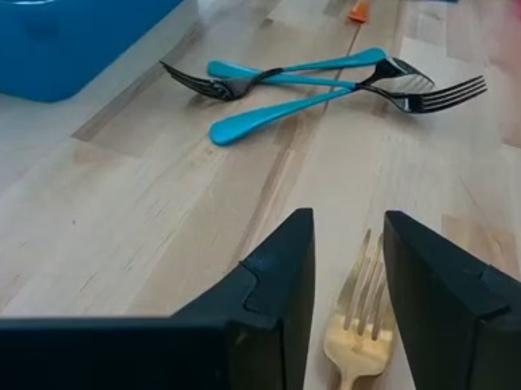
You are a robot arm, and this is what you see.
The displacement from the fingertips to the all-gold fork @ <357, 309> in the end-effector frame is 0.011m right, 0.080m down and 0.066m forward.
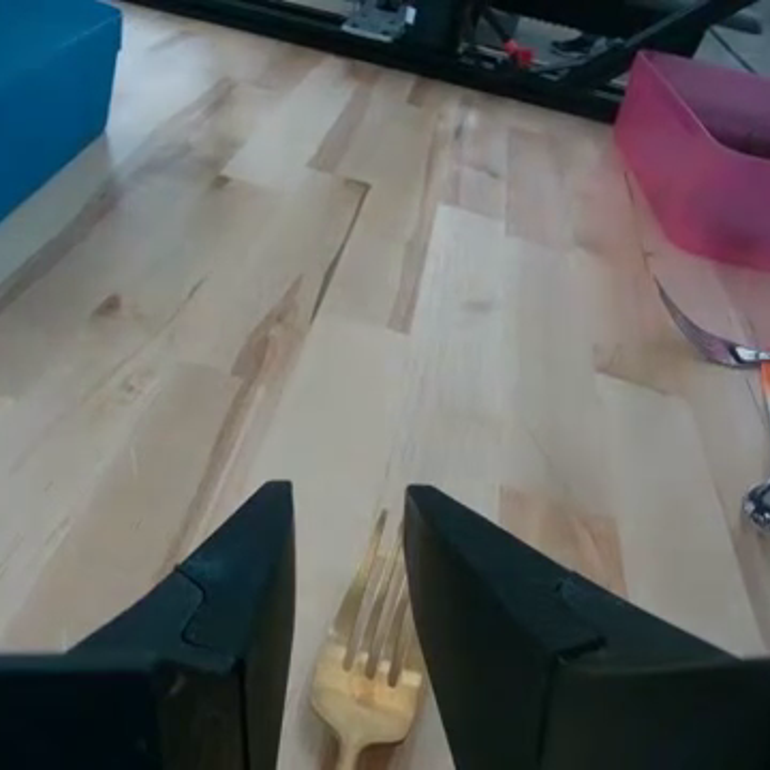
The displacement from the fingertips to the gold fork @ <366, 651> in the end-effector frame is 0.011m right, 0.078m down and 0.059m forward.
